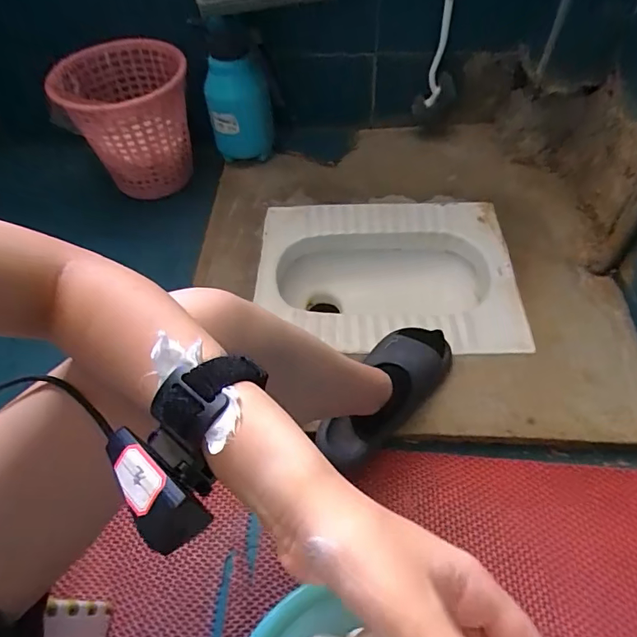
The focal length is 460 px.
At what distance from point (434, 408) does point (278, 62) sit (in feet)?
2.54

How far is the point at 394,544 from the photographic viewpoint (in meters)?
0.19

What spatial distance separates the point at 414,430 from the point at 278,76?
0.79m

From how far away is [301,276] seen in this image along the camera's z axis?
1006 millimetres

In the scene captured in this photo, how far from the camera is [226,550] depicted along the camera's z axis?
2.139ft

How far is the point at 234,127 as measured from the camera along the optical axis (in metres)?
1.03

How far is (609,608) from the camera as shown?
0.60 m

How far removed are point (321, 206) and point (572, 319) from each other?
554 millimetres

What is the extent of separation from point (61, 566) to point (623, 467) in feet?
2.38

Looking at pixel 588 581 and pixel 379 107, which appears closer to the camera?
pixel 588 581

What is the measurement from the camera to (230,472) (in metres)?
0.22

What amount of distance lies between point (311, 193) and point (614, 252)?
606 millimetres

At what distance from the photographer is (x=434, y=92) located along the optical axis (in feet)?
3.52

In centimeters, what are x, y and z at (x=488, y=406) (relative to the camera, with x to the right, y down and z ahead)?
(26.7, 13.9, 72.9)

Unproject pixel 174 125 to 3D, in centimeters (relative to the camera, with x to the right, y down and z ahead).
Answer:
(-31.4, -42.2, 101.4)

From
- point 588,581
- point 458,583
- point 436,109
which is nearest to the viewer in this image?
point 458,583

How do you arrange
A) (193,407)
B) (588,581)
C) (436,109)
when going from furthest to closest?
(436,109)
(588,581)
(193,407)

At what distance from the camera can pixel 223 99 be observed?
1.02 m

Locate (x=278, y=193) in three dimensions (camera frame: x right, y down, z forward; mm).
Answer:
(-91, -285, 1059)

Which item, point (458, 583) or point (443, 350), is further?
point (443, 350)

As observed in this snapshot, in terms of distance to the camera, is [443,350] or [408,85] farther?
[408,85]

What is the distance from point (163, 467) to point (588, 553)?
2.130 feet

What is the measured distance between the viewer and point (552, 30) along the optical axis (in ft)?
2.91
